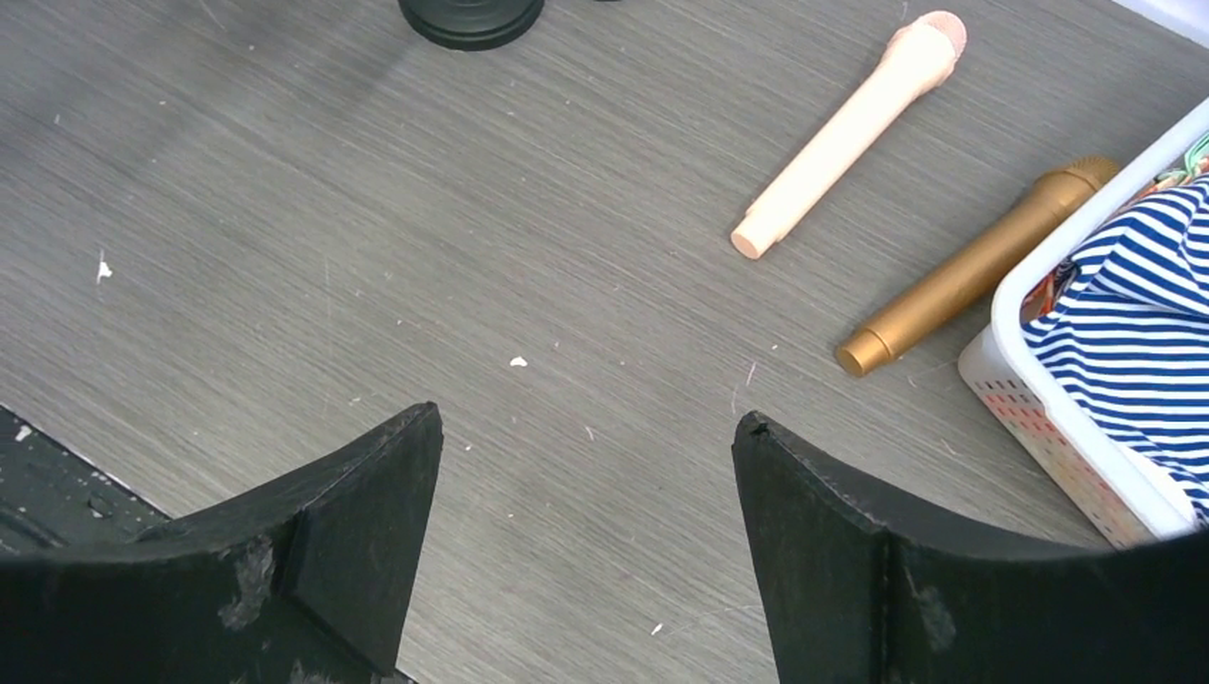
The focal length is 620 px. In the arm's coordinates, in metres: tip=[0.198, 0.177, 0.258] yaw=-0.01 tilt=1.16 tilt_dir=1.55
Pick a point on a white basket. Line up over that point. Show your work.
White basket: pixel (1118, 488)
Going straight down, the gripper lands at: (573, 489)
Error right in the image ≈ 0.267 m
Error up in the image ≈ -0.005 m
Image right, in the arm's axes = (cos(yaw), sin(yaw)) = (cos(-0.01), sin(-0.01)) = (1.000, -0.010)
Image up, in the arm's axes = (-sin(yaw), cos(yaw)) = (0.010, 1.000)
Move = error right × image right + error up × image up = 0.267 × (1.000, -0.010) + (-0.005) × (0.010, 1.000) = (0.267, -0.008) m
Target = tip + move = (0.198, 0.177) + (0.267, -0.008) = (0.465, 0.169) m
Distance to move = √(0.267² + (-0.008)²) = 0.267 m
Lined up to begin with (within 0.02 m)? 0.267 ≥ 0.02, so no
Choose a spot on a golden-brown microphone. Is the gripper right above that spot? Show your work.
Golden-brown microphone: pixel (967, 277)
Going straight down, the gripper lands at: (573, 489)
Error right in the image ≈ 0.256 m
Error up in the image ≈ 0.134 m
Image right, in the arm's axes = (cos(yaw), sin(yaw)) = (cos(-0.01), sin(-0.01)) = (1.000, -0.010)
Image up, in the arm's axes = (-sin(yaw), cos(yaw)) = (0.010, 1.000)
Move = error right × image right + error up × image up = 0.256 × (1.000, -0.010) + 0.134 × (0.010, 1.000) = (0.257, 0.131) m
Target = tip + move = (0.198, 0.177) + (0.257, 0.131) = (0.455, 0.308) m
Distance to move = √(0.257² + 0.131²) = 0.288 m
Lined up (within 0.02 m)? 0.288 ≥ 0.02, so no
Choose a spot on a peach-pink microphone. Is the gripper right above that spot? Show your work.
Peach-pink microphone: pixel (925, 46)
Going straight down, the gripper lands at: (573, 489)
Error right in the image ≈ 0.242 m
Error up in the image ≈ 0.299 m
Image right, in the arm's axes = (cos(yaw), sin(yaw)) = (cos(-0.01), sin(-0.01)) = (1.000, -0.010)
Image up, in the arm's axes = (-sin(yaw), cos(yaw)) = (0.010, 1.000)
Move = error right × image right + error up × image up = 0.242 × (1.000, -0.010) + 0.299 × (0.010, 1.000) = (0.245, 0.297) m
Target = tip + move = (0.198, 0.177) + (0.245, 0.297) = (0.443, 0.474) m
Distance to move = √(0.245² + 0.297²) = 0.385 m
Lined up (within 0.02 m)? 0.385 ≥ 0.02, so no
